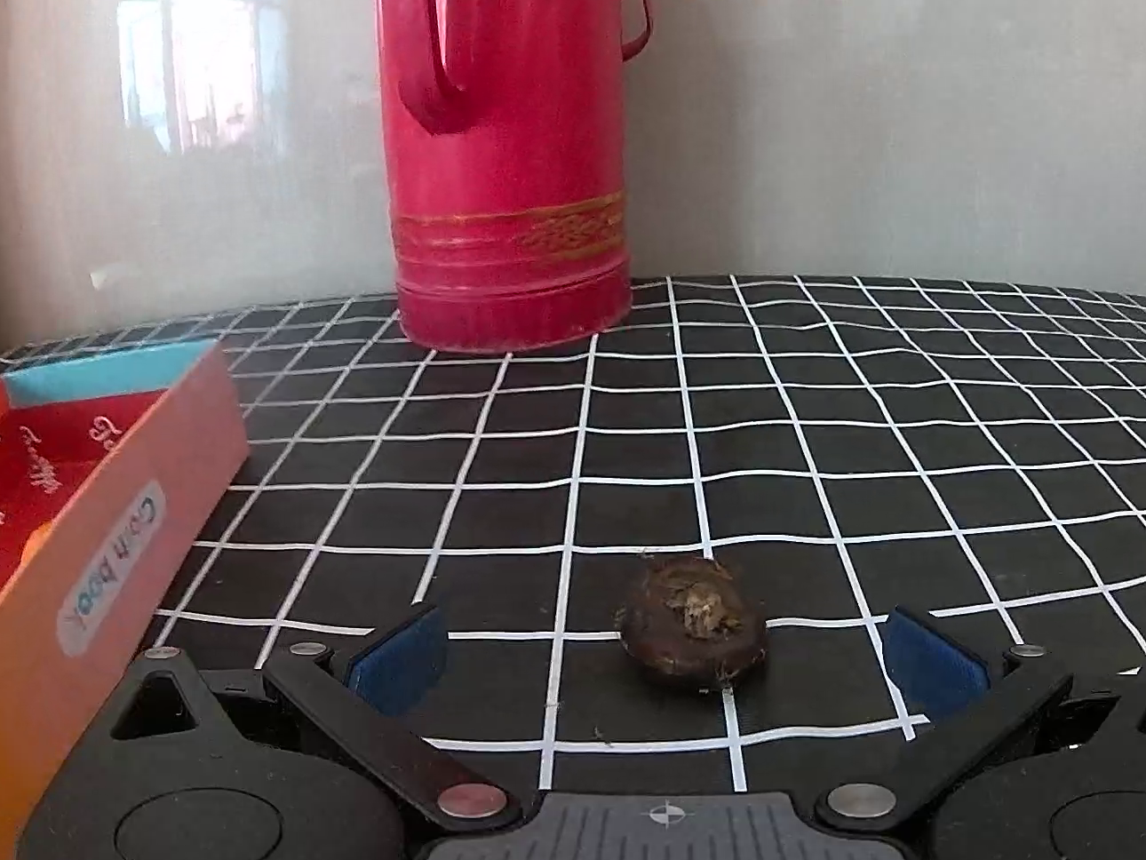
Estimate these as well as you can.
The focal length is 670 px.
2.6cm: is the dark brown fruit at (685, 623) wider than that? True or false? True
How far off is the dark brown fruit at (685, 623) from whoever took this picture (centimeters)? About 15.9cm
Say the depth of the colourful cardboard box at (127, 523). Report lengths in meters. About 0.162m
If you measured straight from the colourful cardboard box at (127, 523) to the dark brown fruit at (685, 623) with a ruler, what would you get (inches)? About 7.1in
